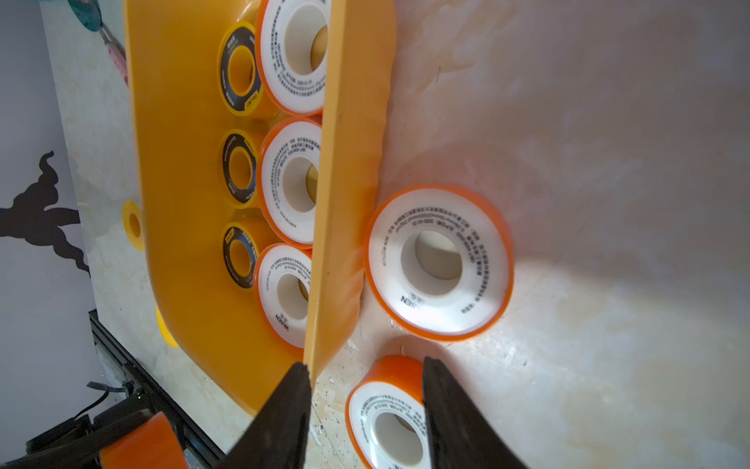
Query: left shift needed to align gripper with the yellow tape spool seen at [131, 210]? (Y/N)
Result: Y
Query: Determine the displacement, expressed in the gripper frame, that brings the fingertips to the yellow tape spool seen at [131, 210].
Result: left by 27.9 centimeters; down by 3.2 centimeters; forward by 21.9 centimeters
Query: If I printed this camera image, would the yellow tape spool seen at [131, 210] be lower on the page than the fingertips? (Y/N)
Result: N
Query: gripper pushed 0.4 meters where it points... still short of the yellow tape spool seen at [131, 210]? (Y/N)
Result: N
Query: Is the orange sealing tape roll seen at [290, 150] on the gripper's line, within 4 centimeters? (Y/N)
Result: N
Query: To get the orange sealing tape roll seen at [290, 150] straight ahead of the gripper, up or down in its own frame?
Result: up
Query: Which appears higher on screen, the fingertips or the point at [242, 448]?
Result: the fingertips
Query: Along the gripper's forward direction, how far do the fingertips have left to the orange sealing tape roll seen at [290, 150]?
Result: 10.3 centimeters
